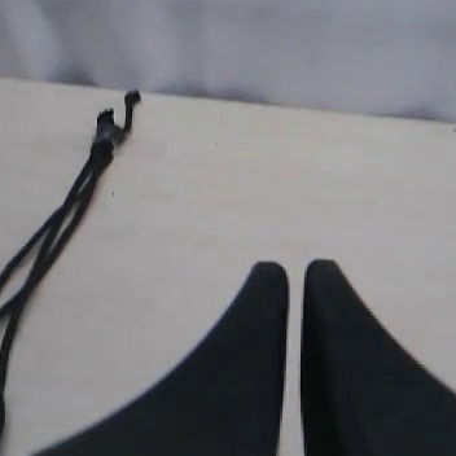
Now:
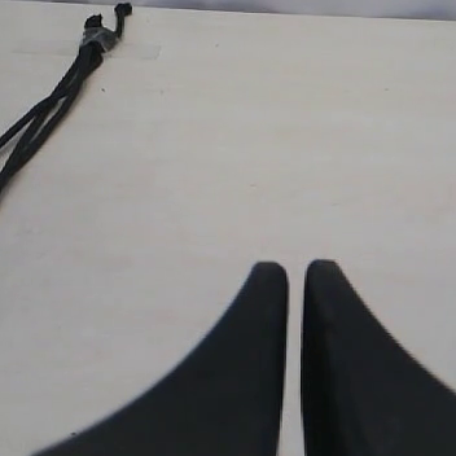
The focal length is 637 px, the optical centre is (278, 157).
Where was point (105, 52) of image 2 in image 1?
[115, 149]
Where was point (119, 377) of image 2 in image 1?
out of view
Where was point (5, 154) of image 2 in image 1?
[25, 269]
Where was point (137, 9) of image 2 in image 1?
[146, 96]
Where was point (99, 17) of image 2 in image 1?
[110, 112]
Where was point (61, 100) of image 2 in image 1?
[75, 205]
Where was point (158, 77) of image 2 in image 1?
[164, 178]
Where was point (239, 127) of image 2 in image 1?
[237, 241]
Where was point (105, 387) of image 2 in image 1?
out of view
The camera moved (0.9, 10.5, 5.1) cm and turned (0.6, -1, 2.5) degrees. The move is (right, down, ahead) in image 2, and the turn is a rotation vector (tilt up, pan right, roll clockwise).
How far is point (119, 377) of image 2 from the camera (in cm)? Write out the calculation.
Match in image 1: out of view, so can't triangulate
Estimated depth: about 32.2 cm
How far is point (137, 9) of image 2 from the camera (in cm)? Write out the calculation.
Match in image 1: (146, 96)
Lens distortion: small
Without the rotation = (146, 96) rotated by (-0.6, 1, -2.5) degrees = (155, 108)
Parallax in y = 108 - 9 = 99 px
Pixels from centre = 108 - 157 = -49 px
Depth = (focal length * move down - pixels from centre * move ahead) / parallax = (637 * 10.5 - (-49) * 5.1) / 99 = (6688.5 - (-249.9)) / 99 = 6938.4 / 99 = 70.1 cm
